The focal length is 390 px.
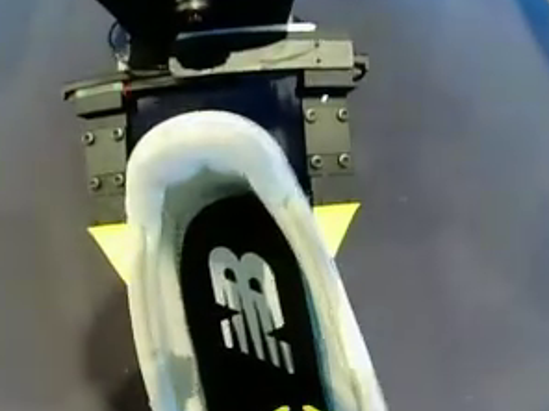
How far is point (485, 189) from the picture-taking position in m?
0.237

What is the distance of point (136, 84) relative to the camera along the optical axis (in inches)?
6.22

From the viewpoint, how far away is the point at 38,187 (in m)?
0.210

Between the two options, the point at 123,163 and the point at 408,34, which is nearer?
the point at 123,163

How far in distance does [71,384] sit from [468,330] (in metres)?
0.239

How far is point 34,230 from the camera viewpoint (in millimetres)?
203

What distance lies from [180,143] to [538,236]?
9.92 inches

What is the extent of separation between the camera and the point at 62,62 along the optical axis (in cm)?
23.3

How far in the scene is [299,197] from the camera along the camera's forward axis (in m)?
0.118

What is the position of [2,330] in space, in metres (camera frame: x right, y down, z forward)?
(-0.165, 0.068, 0.186)

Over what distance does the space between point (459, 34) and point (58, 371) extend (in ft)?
1.206

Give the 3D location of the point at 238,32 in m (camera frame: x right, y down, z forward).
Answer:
(-0.015, -0.071, 0.149)

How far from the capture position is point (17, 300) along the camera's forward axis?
0.192m

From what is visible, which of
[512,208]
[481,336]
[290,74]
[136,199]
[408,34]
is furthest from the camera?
[408,34]

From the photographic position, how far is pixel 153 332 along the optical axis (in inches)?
5.08

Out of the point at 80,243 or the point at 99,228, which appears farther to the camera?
the point at 80,243

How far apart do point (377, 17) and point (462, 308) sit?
21.5 centimetres

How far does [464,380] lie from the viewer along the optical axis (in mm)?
202

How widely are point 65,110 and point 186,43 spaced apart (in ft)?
0.409

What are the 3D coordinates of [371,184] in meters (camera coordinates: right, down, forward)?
(0.058, -0.013, 0.229)

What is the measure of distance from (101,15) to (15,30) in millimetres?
77

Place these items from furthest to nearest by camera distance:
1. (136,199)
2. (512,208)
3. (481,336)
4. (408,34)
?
(408,34) → (512,208) → (481,336) → (136,199)

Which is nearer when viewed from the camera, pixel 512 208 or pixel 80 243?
pixel 80 243
